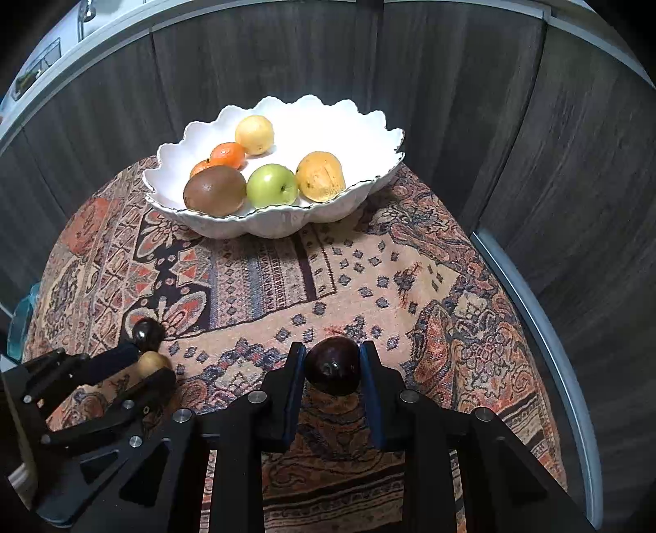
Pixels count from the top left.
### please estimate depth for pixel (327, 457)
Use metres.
roughly 0.130 metres

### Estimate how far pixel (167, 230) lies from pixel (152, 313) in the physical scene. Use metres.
roughly 0.110 metres

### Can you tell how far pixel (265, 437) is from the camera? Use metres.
roughly 0.062 metres

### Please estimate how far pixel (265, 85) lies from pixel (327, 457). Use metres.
roughly 0.587 metres

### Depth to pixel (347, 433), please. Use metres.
roughly 0.139 metres

